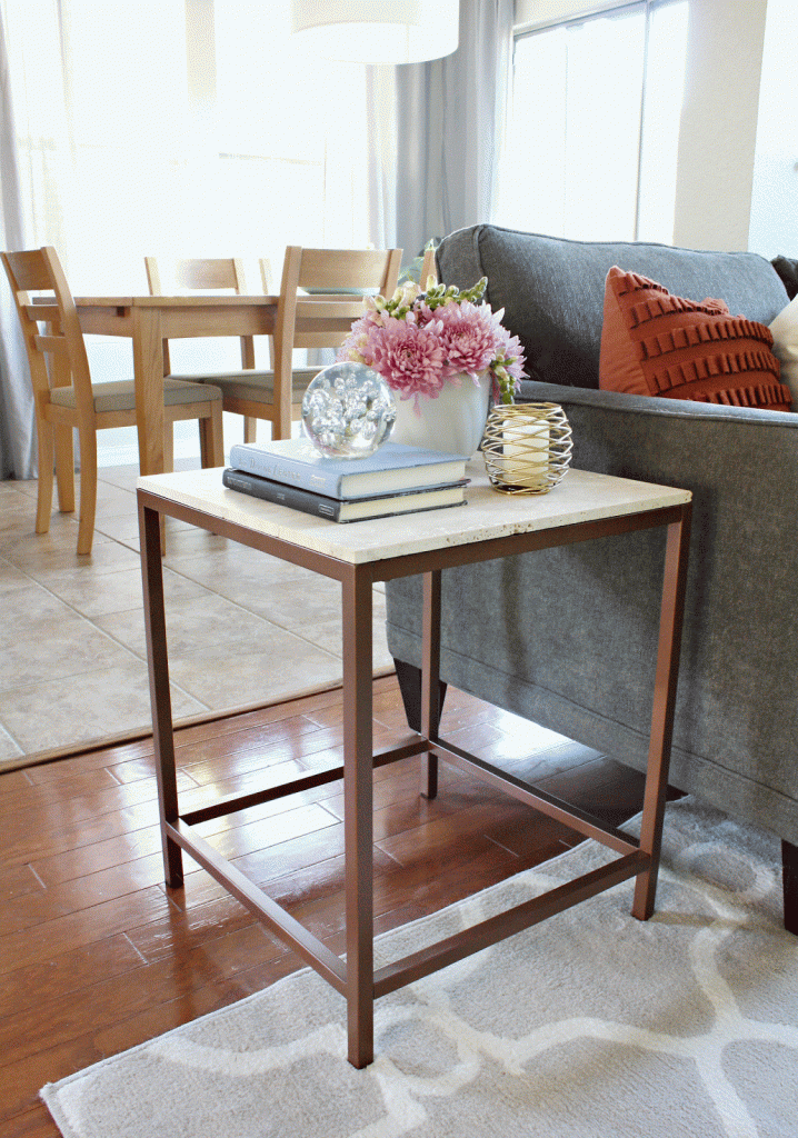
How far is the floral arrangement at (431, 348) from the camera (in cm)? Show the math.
Edges: (337, 355), (524, 355)
Actual size: about 21.2 cm
Size in the image = 524 - 337 = 187 px
Focal length: about 970 px
Depth = focal length * actual size / size in the image = 970 * 21.2 / 187 = 110.0 cm
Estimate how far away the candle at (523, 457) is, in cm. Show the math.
Edges: (526, 415), (526, 491)
Actual size: about 8.3 cm
Size in the image = 491 - 415 = 76 px
Depth = focal length * actual size / size in the image = 970 * 8.3 / 76 = 105.9 cm
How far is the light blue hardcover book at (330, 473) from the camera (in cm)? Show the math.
Edges: (229, 465), (464, 472)
Actual size: about 24.1 cm
Size in the image = sqrt((464 - 229)^2 + (472 - 465)^2) = 235 px
Depth = focal length * actual size / size in the image = 970 * 24.1 / 235 = 99.5 cm
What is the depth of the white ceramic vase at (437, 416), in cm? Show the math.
Edges: (396, 413), (488, 413)
Actual size: about 10.9 cm
Size in the image = 488 - 396 = 92 px
Depth = focal length * actual size / size in the image = 970 * 10.9 / 92 = 114.9 cm
